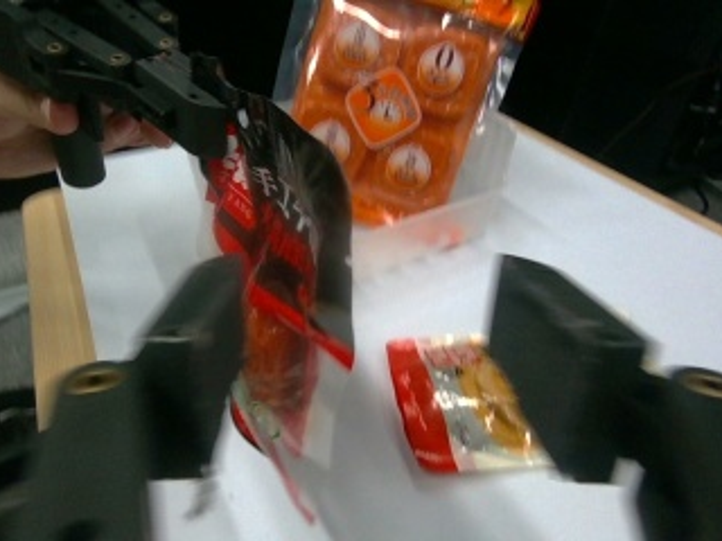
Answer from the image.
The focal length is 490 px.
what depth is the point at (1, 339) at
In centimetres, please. 115.3 cm from the camera.
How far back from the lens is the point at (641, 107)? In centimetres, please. Approximately 142.1 cm.
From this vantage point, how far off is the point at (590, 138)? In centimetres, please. Maybe 153.4 cm.
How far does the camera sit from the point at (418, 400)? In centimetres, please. Close to 27.7 cm.
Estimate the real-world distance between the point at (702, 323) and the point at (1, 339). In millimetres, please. Roughly 1395 mm.
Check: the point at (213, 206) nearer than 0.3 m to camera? yep
